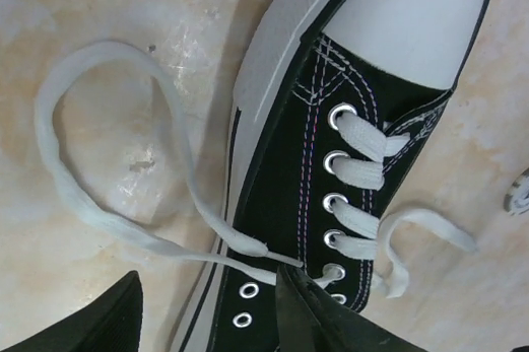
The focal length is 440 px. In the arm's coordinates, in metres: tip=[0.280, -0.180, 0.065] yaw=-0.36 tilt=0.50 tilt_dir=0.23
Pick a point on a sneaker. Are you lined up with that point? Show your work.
Sneaker: at (357, 53)
Going straight down, the gripper lands at: (164, 204)
Offset right in the picture ≈ 0.053 m
Offset up in the picture ≈ 0.067 m
Picture right, in the arm's axes = (cos(yaw), sin(yaw)) = (cos(-0.36), sin(-0.36)) = (0.936, -0.352)
Picture up, in the arm's axes = (-sin(yaw), cos(yaw)) = (0.352, 0.936)
Move = offset right × picture right + offset up × picture up = 0.053 × (0.936, -0.352) + 0.067 × (0.352, 0.936) = (0.073, 0.044) m
Goal = tip + move = (0.280, -0.180) + (0.073, 0.044) = (0.353, -0.136) m
Length of the move = √(0.073² + 0.044²) = 0.085 m
Lined up (within 0.02 m)? 0.085 ≥ 0.02, so no
